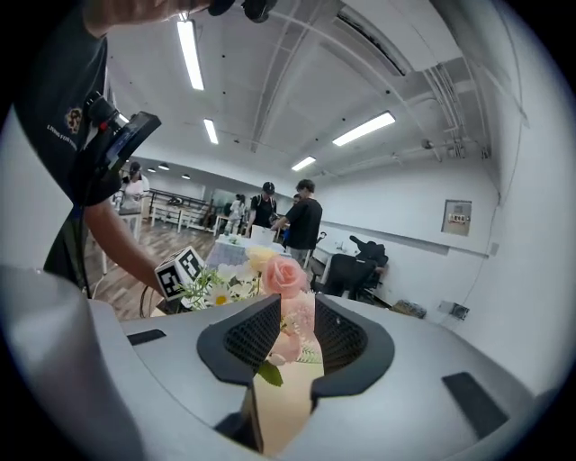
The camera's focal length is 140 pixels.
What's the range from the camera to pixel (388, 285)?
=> 7.5 ft
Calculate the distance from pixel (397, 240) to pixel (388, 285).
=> 3.0 ft
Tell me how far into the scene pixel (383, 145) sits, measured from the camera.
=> 7.6 ft
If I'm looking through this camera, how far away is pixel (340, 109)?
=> 6.3 ft
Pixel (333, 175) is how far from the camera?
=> 13.7 ft
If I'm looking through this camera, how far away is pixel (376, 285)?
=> 7.3 ft
